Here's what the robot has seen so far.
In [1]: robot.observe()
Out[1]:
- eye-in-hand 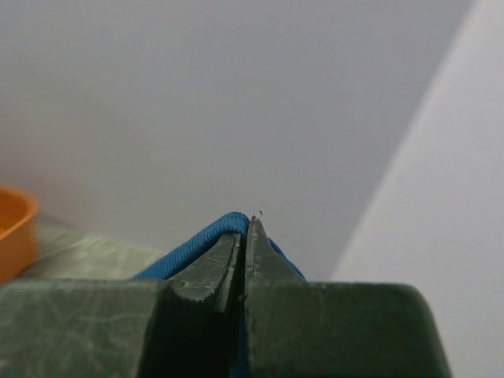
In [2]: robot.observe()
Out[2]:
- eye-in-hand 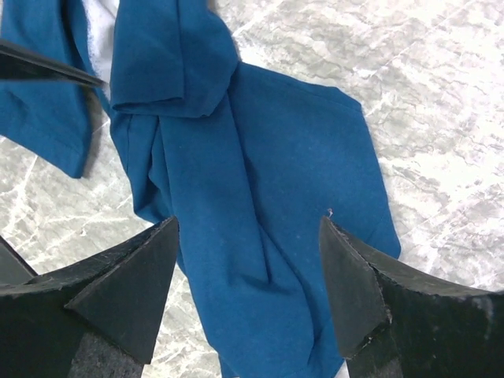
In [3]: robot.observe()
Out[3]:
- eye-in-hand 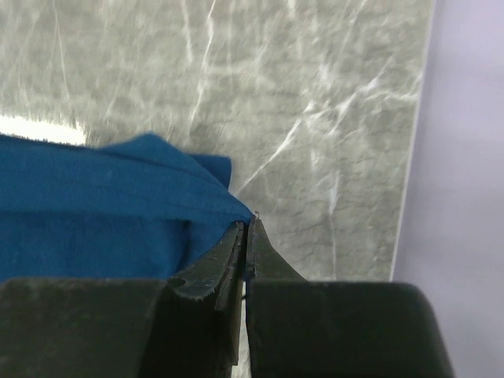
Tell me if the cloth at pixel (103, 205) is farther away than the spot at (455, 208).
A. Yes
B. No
B
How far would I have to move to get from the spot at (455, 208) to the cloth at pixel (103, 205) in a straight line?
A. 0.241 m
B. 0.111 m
A
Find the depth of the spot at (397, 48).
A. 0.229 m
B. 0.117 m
A
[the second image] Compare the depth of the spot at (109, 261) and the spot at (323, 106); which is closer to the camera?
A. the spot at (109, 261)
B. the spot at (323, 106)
A
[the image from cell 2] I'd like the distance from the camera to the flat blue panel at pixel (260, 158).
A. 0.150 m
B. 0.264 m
B
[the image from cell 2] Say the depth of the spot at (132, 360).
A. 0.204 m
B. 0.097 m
B
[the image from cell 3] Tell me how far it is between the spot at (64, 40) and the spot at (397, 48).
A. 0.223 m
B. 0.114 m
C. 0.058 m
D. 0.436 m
A
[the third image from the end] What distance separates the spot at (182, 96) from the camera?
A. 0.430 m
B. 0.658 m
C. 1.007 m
B
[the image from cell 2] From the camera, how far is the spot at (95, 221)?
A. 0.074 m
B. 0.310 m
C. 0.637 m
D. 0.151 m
B
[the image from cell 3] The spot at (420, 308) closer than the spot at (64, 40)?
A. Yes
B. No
A
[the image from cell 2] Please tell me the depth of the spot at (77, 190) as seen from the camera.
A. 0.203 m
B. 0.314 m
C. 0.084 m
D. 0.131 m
B
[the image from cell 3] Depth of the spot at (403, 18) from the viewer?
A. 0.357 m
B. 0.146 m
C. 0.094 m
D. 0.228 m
D
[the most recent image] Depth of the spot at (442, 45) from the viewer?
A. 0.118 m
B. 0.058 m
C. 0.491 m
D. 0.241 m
D
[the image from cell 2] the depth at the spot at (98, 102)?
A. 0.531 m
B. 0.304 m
B
